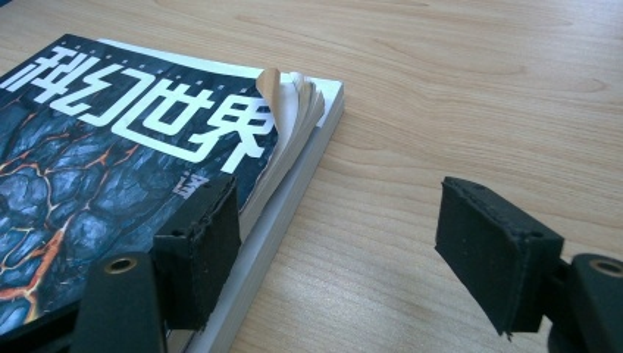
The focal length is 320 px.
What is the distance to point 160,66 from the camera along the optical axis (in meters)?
0.185

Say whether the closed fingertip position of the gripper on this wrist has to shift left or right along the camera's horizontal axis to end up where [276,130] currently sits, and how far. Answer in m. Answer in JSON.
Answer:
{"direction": "left", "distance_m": 0.023}

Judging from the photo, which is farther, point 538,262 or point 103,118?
point 103,118

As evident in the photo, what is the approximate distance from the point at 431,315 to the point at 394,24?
0.667 feet

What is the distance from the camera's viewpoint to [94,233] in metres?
0.125

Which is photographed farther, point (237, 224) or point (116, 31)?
point (116, 31)

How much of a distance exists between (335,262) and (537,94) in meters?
0.157

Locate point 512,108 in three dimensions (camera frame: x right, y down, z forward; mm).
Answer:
(116, -39, 184)

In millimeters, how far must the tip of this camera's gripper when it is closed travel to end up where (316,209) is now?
47

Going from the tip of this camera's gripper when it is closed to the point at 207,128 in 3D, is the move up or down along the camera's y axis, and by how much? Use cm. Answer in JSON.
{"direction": "up", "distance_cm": 2.9}

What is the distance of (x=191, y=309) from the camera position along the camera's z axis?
68 millimetres

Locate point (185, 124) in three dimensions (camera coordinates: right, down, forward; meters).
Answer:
(-0.061, -0.025, 0.155)

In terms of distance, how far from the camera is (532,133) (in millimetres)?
172

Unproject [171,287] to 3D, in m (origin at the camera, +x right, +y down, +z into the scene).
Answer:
(-0.030, 0.024, 0.067)

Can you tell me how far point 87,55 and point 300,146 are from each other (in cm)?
15.9

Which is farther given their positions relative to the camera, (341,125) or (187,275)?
(341,125)

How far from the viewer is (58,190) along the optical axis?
0.460ft

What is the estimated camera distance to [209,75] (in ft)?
0.572

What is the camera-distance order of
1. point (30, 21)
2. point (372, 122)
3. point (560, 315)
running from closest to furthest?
1. point (560, 315)
2. point (372, 122)
3. point (30, 21)

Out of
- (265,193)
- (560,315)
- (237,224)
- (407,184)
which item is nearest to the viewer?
(560,315)

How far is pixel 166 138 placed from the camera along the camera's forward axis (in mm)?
151

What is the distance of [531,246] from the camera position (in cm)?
6.3

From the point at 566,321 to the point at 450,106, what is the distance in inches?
5.84

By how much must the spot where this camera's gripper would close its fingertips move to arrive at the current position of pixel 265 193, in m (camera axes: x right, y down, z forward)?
(-0.027, 0.000, 0.013)

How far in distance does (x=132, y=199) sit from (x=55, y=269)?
36mm

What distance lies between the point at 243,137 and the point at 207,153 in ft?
0.055

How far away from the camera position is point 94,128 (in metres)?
0.161
